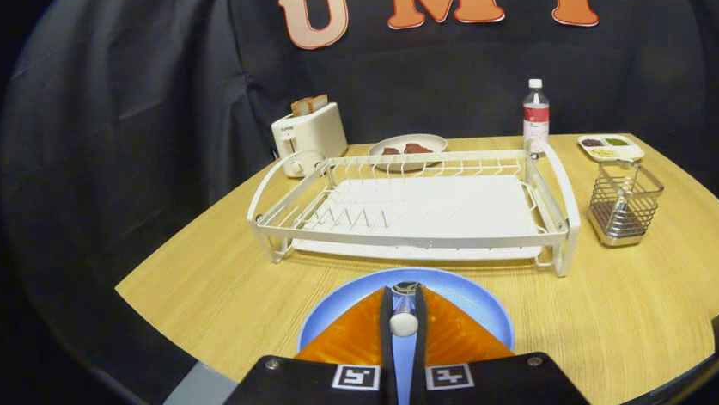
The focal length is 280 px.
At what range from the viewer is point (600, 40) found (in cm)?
43.2

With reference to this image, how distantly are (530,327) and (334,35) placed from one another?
0.937 m

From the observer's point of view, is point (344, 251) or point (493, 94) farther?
point (493, 94)

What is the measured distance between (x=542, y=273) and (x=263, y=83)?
1027 millimetres

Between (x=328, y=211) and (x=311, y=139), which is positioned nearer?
(x=328, y=211)

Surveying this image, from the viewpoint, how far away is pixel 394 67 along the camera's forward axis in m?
0.735

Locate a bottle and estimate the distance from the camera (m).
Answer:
(536, 116), 0.460 m

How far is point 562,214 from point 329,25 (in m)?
0.868

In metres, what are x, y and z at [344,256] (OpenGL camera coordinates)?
(-0.023, -0.087, -0.390)

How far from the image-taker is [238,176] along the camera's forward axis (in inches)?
37.79

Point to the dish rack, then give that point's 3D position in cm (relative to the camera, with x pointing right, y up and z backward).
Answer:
(415, 211), at (8.8, -1.8, -44.2)

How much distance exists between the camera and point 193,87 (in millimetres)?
758

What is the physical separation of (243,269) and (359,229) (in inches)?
7.97

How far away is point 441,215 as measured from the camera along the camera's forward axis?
414 millimetres

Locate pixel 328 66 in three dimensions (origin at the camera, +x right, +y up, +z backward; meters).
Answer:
(-0.115, 0.495, -0.807)

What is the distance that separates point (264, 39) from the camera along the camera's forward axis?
0.789 meters

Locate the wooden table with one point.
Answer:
(660, 303)

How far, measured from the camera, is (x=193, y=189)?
2.808 feet

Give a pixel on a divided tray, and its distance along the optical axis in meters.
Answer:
(610,149), 0.426 meters

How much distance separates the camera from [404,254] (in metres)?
0.355

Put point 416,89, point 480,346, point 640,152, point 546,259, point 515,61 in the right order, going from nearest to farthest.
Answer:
point 480,346, point 546,259, point 640,152, point 515,61, point 416,89
